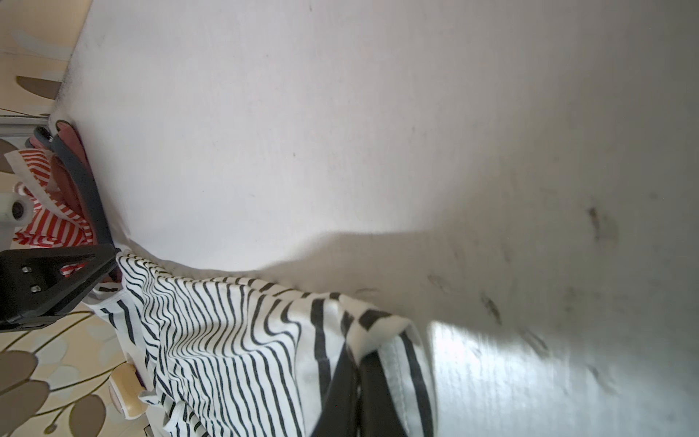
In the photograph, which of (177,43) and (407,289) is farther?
(177,43)

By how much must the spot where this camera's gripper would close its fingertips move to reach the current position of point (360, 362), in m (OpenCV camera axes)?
(0.002, -0.005, -0.014)

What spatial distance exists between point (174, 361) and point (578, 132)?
1.280ft

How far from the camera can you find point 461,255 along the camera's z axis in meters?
0.084

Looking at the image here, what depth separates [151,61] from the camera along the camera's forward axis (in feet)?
0.530

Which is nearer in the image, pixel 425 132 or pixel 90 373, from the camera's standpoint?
pixel 425 132

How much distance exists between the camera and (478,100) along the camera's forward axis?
0.071 metres

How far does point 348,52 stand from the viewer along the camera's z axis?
88 millimetres

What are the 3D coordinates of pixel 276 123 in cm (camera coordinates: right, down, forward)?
(-3.5, -4.0, 11.3)

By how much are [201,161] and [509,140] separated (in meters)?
0.164

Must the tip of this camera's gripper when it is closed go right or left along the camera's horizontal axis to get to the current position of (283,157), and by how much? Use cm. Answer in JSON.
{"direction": "left", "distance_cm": 3.4}

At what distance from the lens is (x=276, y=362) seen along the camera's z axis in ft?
0.525

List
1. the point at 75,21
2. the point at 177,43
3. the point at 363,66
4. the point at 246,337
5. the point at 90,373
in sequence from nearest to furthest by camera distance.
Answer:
1. the point at 363,66
2. the point at 177,43
3. the point at 246,337
4. the point at 75,21
5. the point at 90,373

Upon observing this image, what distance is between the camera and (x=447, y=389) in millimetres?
99

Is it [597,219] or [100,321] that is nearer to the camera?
[597,219]

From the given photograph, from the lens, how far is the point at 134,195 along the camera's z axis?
0.243 meters

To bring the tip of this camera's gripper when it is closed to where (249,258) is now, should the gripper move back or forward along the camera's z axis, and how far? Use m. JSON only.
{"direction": "forward", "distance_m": 0.057}

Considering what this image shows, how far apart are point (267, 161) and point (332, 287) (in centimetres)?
6.7

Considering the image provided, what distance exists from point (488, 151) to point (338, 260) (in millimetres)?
72

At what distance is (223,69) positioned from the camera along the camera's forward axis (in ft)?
0.407

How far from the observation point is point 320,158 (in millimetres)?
105

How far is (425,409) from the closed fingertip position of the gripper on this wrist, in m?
0.043

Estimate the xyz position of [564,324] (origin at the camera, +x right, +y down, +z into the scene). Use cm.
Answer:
(6.3, 3.0, 7.3)

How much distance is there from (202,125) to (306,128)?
0.080m

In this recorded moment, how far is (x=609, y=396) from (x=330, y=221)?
10.4 cm

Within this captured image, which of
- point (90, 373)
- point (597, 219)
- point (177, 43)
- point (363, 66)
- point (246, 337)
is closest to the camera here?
point (597, 219)

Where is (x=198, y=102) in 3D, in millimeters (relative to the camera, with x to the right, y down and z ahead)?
(-89, -61, 142)
